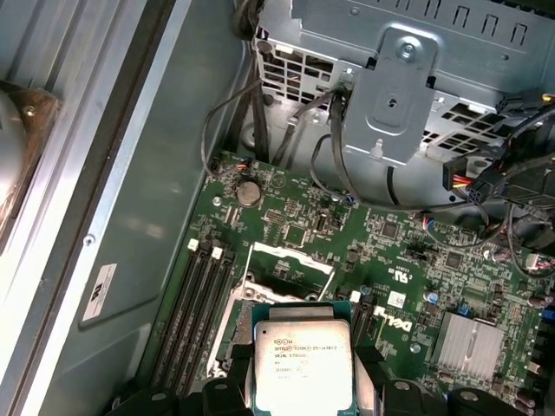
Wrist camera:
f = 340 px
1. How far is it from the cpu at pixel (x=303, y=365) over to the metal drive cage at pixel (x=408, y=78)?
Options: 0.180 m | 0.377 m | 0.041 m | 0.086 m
0.180 m
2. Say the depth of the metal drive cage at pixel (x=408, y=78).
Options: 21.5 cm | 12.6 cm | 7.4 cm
21.5 cm
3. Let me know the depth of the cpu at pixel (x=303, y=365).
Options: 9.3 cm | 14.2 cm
14.2 cm
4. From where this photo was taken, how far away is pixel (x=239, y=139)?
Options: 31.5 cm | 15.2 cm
31.5 cm
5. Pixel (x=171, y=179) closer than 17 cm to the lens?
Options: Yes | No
No
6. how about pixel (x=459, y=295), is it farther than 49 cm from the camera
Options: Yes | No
No
